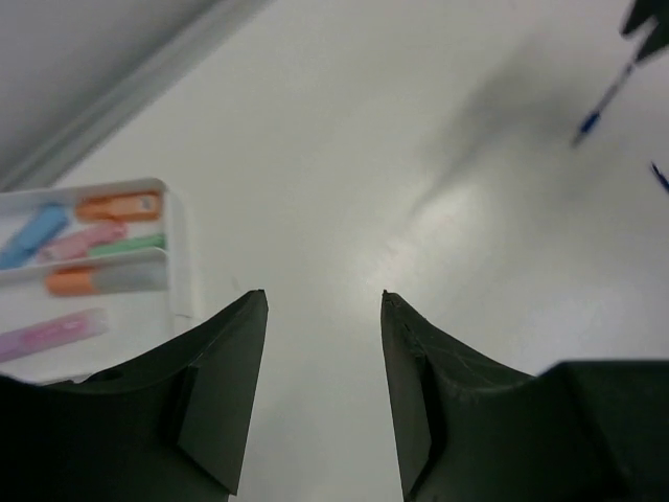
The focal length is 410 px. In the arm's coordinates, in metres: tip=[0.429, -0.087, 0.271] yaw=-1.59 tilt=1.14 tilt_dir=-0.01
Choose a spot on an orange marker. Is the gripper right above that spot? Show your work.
Orange marker: at (142, 206)
Spot straight below the gripper: (333, 340)
Offset right in the picture: about -0.193 m
Offset up in the picture: about 0.132 m
Picture right, in the arm's axes = (cos(yaw), sin(yaw)) = (cos(-1.59), sin(-1.59)) = (-0.019, -1.000)
Picture up, in the arm's axes = (-sin(yaw), cos(yaw)) = (1.000, -0.019)
Move = offset right * picture right + offset up * picture up = -0.193 * (-0.019, -1.000) + 0.132 * (1.000, -0.019) = (0.136, 0.190) m
New position = tip + move = (0.429, -0.087) + (0.136, 0.190) = (0.565, 0.103) m
Distance to move = sqrt(0.136^2 + 0.190^2) = 0.234 m
Lined up (within 0.02 m)? 0.234 >= 0.02, so no
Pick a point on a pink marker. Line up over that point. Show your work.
Pink marker: at (73, 246)
Spot straight below the gripper: (333, 340)
Offset right in the picture: about -0.257 m
Offset up in the picture: about 0.091 m
Picture right, in the arm's axes = (cos(yaw), sin(yaw)) = (cos(-1.59), sin(-1.59)) = (-0.019, -1.000)
Picture up, in the arm's axes = (-sin(yaw), cos(yaw)) = (1.000, -0.019)
Move = offset right * picture right + offset up * picture up = -0.257 * (-0.019, -1.000) + 0.091 * (1.000, -0.019) = (0.096, 0.255) m
New position = tip + move = (0.429, -0.087) + (0.096, 0.255) = (0.525, 0.168) m
Distance to move = sqrt(0.096^2 + 0.255^2) = 0.272 m
Already lined up (within 0.02 m)? 0.272 >= 0.02, so no
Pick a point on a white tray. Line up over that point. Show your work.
White tray: at (144, 318)
Spot straight below the gripper: (333, 340)
Offset right in the picture: about -0.184 m
Offset up in the picture: about 0.021 m
Picture right, in the arm's axes = (cos(yaw), sin(yaw)) = (cos(-1.59), sin(-1.59)) = (-0.019, -1.000)
Picture up, in the arm's axes = (-sin(yaw), cos(yaw)) = (1.000, -0.019)
Move = offset right * picture right + offset up * picture up = -0.184 * (-0.019, -1.000) + 0.021 * (1.000, -0.019) = (0.024, 0.184) m
New position = tip + move = (0.429, -0.087) + (0.024, 0.184) = (0.453, 0.097) m
Distance to move = sqrt(0.024^2 + 0.184^2) = 0.186 m
Already lined up (within 0.02 m)? 0.186 >= 0.02, so no
